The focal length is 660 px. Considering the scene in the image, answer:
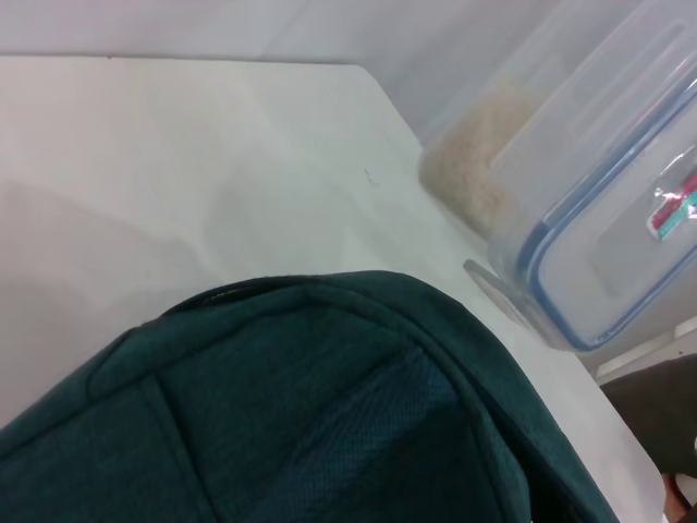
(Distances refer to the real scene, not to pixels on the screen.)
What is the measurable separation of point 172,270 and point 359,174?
10.83 inches

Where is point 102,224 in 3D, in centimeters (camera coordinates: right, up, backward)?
(-13.7, 2.3, -38.4)

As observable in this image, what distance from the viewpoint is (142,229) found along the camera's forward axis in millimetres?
403

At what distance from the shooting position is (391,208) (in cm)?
64.3

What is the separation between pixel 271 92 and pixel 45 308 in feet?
1.076

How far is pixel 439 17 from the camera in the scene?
0.790 metres

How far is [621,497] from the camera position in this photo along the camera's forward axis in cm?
66.6

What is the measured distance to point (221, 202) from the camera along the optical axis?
1.539ft

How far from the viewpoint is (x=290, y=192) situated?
53.7cm

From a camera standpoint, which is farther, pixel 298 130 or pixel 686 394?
pixel 686 394

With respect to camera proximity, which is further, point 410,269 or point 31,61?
point 410,269

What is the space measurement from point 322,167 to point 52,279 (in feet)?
0.979

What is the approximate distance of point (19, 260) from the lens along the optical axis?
0.335 metres

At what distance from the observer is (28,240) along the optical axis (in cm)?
34.5

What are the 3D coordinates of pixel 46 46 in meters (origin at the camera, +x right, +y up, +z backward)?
(-0.183, 0.136, -0.414)

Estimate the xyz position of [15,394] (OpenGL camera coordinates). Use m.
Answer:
(-0.145, -0.058, -0.299)

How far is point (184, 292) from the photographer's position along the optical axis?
0.401 meters

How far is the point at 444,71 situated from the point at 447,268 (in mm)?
468

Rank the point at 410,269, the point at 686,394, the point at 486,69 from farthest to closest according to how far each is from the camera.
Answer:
the point at 486,69, the point at 686,394, the point at 410,269

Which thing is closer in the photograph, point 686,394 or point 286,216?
point 286,216

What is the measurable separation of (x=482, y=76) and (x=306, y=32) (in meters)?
0.669

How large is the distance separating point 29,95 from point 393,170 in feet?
1.238

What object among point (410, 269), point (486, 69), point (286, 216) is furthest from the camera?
point (486, 69)
